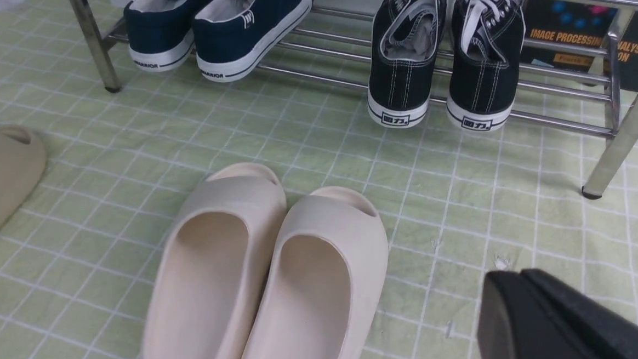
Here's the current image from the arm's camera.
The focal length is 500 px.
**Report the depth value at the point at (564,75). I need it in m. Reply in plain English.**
The point at (564,75) appears at a camera distance of 0.610 m.

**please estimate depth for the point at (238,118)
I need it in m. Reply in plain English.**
The point at (238,118) appears at a camera distance of 0.685 m.

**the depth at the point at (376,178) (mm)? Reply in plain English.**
The distance from the camera to the point at (376,178) is 601 mm.

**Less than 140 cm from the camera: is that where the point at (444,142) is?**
yes

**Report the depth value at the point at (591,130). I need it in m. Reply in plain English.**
The z-distance from the camera to the point at (591,130) is 0.545 m.

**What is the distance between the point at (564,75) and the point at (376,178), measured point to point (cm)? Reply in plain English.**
Going straight from the point at (564,75) to the point at (376,178) covers 25.8 cm.

